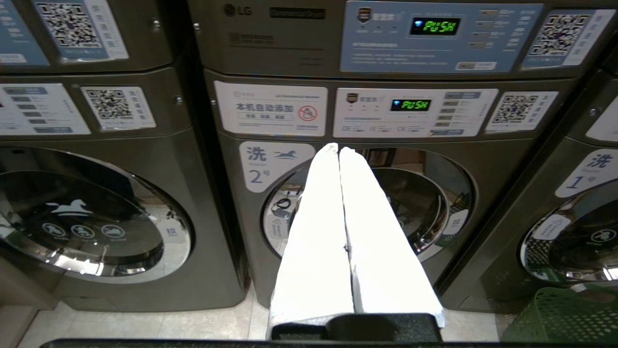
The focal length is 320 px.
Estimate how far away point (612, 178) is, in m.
0.678
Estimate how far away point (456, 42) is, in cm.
47.4
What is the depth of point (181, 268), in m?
0.981
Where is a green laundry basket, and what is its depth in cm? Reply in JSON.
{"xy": [564, 313], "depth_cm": 104.2}
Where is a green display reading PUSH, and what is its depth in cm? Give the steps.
Pixel: (410, 104)
Endpoints: (391, 105), (429, 105)
Apparent span = 429 − 391 = 38 px
True span ≈ 6.9 cm
Distance from the camera = focal length × true span ÷ apparent span = 320 × 6.9 ÷ 38 = 58.1 cm
